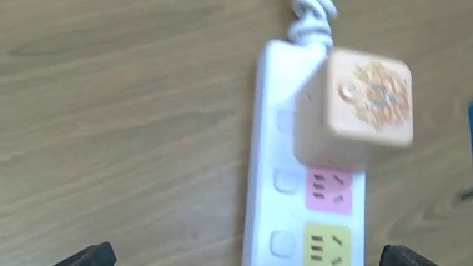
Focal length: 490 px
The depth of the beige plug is 11.0 inches.
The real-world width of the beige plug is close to 2.9 inches.
